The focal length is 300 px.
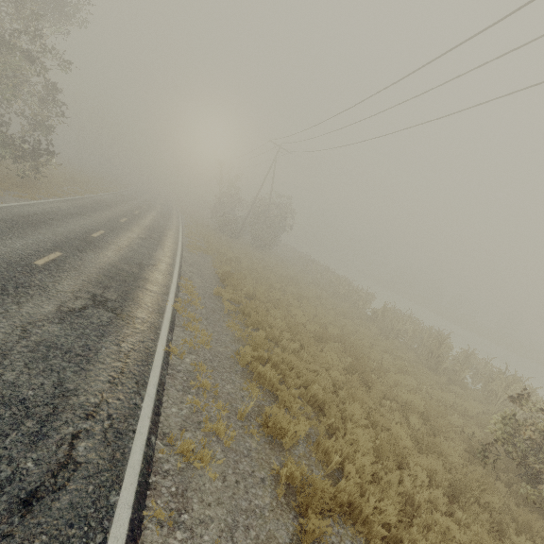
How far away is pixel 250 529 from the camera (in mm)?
3899

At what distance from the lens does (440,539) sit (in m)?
4.82

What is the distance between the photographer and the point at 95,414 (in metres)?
4.36

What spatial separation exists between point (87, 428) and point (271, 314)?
9.06 meters

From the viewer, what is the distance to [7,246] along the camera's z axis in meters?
8.39

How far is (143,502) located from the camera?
11.8 feet

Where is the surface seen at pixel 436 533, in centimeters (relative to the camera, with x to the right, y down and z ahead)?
(272, 432, 504)

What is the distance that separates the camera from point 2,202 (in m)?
12.6

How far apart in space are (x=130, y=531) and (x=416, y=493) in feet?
16.6

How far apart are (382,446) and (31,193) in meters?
20.7

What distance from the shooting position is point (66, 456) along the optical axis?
3.60 metres

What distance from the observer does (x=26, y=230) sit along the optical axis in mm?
10185

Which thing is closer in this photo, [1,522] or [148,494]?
[1,522]

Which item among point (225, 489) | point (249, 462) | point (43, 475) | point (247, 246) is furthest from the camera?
point (247, 246)

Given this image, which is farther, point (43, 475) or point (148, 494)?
point (148, 494)

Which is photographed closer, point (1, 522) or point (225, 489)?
point (1, 522)

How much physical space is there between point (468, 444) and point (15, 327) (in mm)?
11256

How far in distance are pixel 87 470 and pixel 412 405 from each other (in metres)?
8.78

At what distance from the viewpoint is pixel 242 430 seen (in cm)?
559

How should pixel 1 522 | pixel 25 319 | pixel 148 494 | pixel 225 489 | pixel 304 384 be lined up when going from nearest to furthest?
pixel 1 522 < pixel 148 494 < pixel 225 489 < pixel 25 319 < pixel 304 384

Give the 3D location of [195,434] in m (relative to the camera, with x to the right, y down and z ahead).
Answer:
(-1.28, 2.72, 5.02)

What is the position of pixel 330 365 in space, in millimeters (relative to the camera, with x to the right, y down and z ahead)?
(1904, 3090, 9995)
